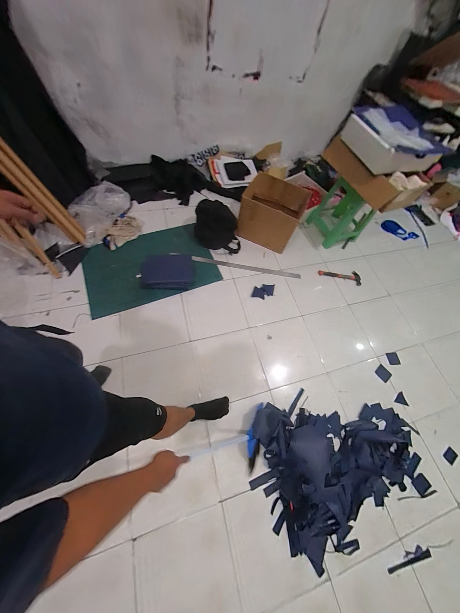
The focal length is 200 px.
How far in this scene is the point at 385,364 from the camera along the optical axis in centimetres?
129.1

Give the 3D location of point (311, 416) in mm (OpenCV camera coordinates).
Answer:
(462, 620, 1102)

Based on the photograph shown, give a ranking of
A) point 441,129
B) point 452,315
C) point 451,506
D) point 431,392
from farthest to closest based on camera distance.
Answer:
point 452,315
point 441,129
point 431,392
point 451,506

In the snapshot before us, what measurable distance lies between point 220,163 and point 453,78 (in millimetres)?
1895

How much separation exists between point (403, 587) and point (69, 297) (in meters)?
2.299

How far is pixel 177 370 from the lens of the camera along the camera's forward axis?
1.194m

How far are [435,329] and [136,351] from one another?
261.4 centimetres

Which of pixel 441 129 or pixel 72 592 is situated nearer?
pixel 72 592

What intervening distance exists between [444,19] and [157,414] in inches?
117.05

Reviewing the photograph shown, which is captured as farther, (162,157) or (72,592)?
(162,157)

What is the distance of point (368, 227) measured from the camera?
1.881 m

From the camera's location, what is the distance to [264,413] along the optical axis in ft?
3.566

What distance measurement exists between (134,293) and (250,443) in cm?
115.4

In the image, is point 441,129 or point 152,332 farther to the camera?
point 441,129

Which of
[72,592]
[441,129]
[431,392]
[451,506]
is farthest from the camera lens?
[441,129]

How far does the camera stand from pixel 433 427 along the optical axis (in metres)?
1.140

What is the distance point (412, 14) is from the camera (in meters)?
1.263

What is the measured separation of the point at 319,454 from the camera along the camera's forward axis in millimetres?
973

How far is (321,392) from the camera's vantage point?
1187 millimetres

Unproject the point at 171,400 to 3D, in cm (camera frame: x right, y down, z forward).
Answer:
(-33.5, 53.9, 112.4)

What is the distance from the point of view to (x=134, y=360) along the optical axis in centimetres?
117.0

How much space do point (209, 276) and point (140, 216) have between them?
30.74 inches

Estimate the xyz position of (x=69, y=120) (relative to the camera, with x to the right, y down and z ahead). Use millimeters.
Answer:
(-1072, -1244, 1309)
